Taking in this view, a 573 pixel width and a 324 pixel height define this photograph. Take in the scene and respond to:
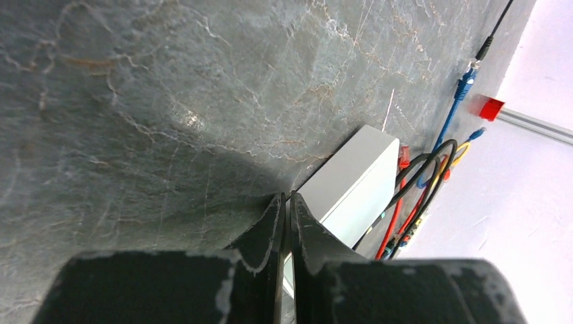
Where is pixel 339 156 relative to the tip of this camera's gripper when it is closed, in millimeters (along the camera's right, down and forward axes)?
(30, -22, 22)

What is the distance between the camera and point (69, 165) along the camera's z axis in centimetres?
6.8

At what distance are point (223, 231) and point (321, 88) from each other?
0.077 metres

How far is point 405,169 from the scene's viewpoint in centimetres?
29.2

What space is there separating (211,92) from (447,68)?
0.261 meters

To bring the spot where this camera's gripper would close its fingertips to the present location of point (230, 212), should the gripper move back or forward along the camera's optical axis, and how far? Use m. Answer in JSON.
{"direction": "back", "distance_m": 0.024}

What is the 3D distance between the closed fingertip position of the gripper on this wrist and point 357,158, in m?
0.050

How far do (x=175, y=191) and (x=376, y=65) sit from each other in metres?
0.123

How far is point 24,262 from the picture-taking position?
0.071m

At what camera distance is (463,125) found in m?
0.551

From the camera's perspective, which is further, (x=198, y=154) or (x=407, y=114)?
(x=407, y=114)

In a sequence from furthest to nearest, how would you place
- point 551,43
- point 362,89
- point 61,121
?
point 551,43 → point 362,89 → point 61,121

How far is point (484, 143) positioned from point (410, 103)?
785 mm

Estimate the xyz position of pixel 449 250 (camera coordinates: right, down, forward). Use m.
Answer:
(0.452, 0.248, 0.830)

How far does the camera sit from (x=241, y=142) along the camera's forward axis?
10.9 centimetres

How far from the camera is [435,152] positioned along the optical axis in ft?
1.147

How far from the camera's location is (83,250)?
0.081 metres

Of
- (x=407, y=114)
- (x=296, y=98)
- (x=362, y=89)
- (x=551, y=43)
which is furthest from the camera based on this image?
(x=551, y=43)

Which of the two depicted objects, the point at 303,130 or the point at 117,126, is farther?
the point at 303,130

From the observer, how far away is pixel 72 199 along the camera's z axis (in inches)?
2.85

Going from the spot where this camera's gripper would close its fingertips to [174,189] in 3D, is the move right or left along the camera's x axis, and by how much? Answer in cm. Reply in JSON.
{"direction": "left", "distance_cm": 3.6}

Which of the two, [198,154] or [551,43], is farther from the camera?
[551,43]

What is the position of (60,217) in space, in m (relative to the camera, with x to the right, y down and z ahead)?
(-0.058, 0.014, 0.072)

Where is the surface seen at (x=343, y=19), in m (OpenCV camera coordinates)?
(0.021, -0.059, 0.119)

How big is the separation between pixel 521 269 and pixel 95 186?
3.196 ft

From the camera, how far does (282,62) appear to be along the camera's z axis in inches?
4.12

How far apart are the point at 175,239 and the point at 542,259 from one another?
95.5 centimetres
